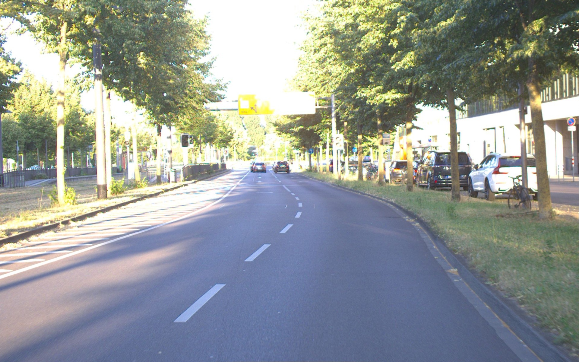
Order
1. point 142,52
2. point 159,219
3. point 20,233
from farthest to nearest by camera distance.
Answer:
1. point 142,52
2. point 159,219
3. point 20,233

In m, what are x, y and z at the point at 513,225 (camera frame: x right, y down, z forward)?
(4.11, 0.88, 18.82)

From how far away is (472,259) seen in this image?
13788mm

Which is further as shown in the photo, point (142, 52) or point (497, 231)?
point (142, 52)

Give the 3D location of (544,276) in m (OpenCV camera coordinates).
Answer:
(2.70, 1.03, 10.87)

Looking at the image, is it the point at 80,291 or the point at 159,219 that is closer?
the point at 80,291

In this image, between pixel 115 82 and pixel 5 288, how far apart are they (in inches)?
1159

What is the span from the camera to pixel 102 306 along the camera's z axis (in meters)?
10.5

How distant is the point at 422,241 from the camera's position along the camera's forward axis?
18.5 metres

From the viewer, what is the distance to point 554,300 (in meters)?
9.05

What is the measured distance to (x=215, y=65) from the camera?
61078 mm

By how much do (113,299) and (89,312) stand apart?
844 mm

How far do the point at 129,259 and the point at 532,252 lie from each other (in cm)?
577

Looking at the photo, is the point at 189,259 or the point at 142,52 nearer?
the point at 189,259

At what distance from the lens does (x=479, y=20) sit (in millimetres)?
23099

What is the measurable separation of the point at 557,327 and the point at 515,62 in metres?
16.2

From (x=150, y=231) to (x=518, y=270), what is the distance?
34.9 ft

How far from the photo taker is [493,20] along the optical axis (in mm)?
22225

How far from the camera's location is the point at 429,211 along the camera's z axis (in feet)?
83.4

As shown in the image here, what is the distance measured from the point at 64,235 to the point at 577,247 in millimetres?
9632

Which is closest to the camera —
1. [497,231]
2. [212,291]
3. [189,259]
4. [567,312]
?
[567,312]

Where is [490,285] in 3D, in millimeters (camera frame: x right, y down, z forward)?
(2178, 1153, 11106)

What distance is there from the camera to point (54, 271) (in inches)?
534
